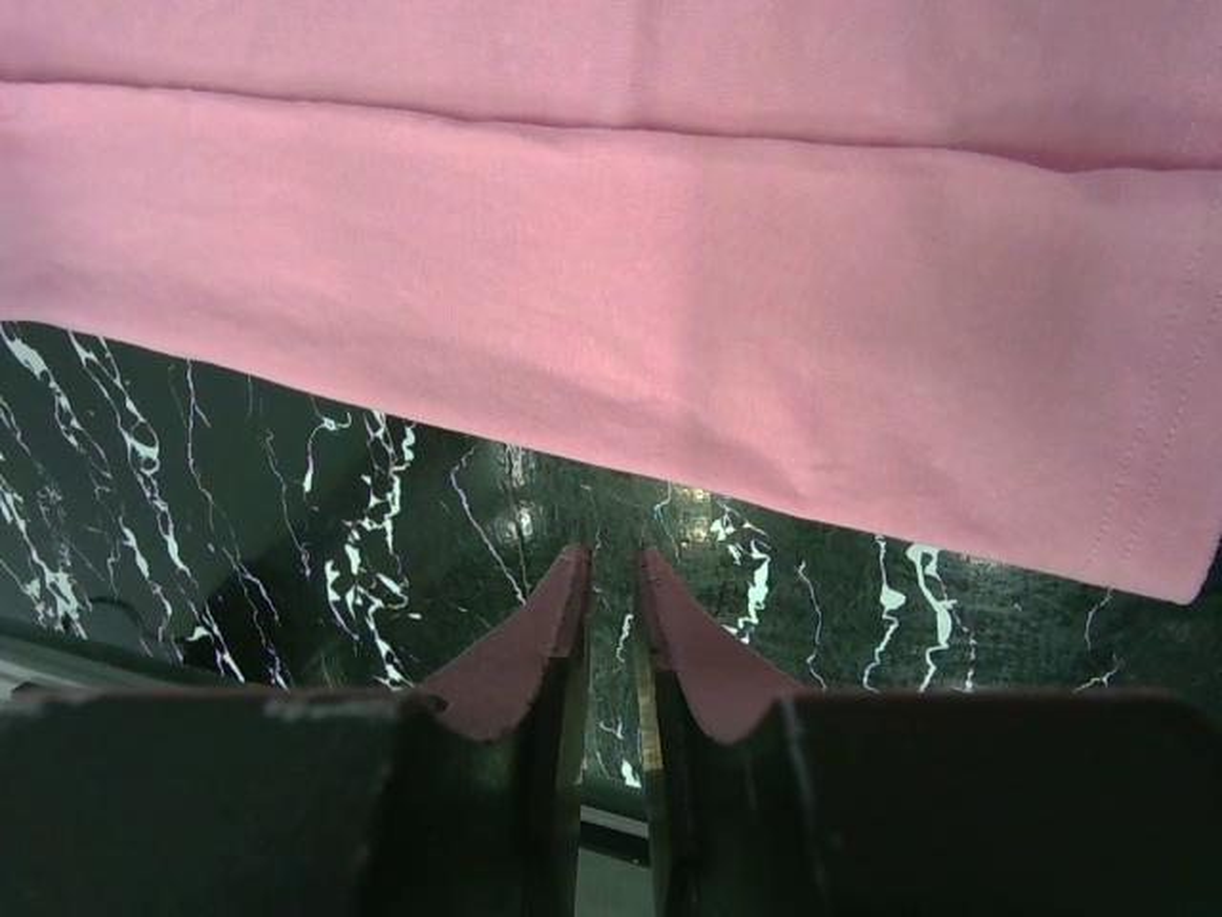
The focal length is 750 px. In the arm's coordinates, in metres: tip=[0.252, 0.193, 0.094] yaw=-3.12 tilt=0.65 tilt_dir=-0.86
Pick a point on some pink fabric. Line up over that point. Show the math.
Pink fabric: at (850, 262)
Where the gripper would land: (734, 438)
Gap right in the picture ~ 0.028 m
Gap up in the picture ~ 0.050 m
Picture right, in the arm's axes = (cos(yaw), sin(yaw)) = (cos(-3.12), sin(-3.12)) = (-1.000, -0.022)
Picture up, in the arm's axes = (-sin(yaw), cos(yaw)) = (0.022, -1.000)
Move = gap right * picture right + gap up * picture up = 0.028 * (-1.000, -0.022) + 0.050 * (0.022, -1.000) = (-0.027, -0.051) m
Goal = tip + move = (0.252, 0.193) + (-0.027, -0.051) = (0.225, 0.142) m
Length of the move = sqrt((-0.027)**2 + (-0.051)**2) = 0.058 m
Lined up already (within 0.02 m)? 0.058 >= 0.02, so no
